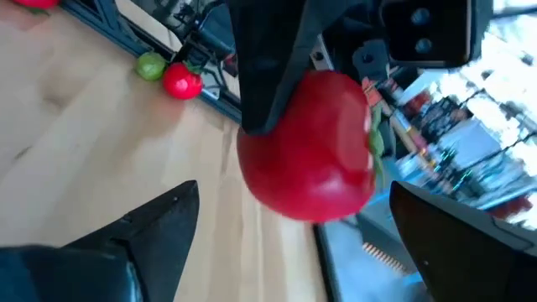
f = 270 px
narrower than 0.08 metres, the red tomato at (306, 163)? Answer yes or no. Yes.
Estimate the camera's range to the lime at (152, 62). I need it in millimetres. Approximately 479 millimetres.
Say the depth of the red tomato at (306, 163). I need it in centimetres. Approximately 9.6 centimetres.
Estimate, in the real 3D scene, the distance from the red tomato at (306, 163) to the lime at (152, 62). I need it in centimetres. Approximately 46.9 centimetres.
